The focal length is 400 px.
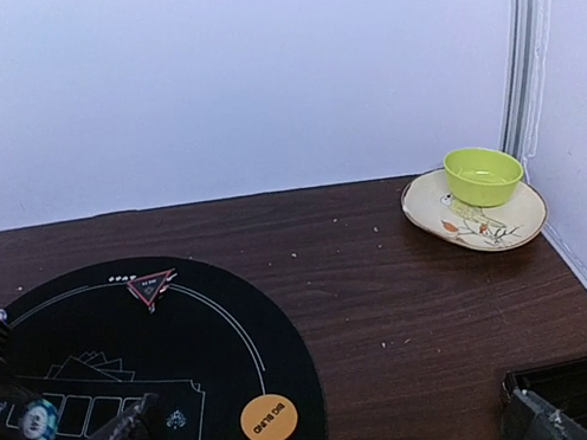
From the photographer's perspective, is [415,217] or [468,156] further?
[468,156]

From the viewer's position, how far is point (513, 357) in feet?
1.060

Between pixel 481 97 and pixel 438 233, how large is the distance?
0.880 feet

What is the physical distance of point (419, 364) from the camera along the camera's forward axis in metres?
0.339

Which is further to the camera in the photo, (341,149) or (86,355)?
(341,149)

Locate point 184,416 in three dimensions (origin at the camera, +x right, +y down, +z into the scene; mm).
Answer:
(-101, 175, 322)

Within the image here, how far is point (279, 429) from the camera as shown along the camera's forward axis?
300mm

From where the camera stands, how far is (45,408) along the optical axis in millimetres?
235

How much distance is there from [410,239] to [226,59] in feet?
1.148

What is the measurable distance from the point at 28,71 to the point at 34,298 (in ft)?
1.126

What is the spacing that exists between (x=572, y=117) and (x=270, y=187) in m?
0.466

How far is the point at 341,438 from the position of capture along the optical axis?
29.2 cm

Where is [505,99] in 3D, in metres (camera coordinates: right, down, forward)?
(0.341, -0.195, 0.566)

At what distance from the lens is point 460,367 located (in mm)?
329

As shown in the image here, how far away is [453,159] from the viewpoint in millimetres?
532

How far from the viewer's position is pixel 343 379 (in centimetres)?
34.1

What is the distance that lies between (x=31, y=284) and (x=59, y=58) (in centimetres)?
33.6

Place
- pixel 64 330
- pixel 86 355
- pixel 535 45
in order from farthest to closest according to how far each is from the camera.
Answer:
pixel 535 45 > pixel 64 330 > pixel 86 355

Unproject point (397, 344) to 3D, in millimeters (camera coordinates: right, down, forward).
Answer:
(97, 120, 364)

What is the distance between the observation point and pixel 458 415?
0.947 feet

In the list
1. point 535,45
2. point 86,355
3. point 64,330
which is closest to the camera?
point 86,355

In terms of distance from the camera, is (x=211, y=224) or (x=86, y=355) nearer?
(x=86, y=355)

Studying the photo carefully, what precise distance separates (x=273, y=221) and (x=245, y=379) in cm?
25.5
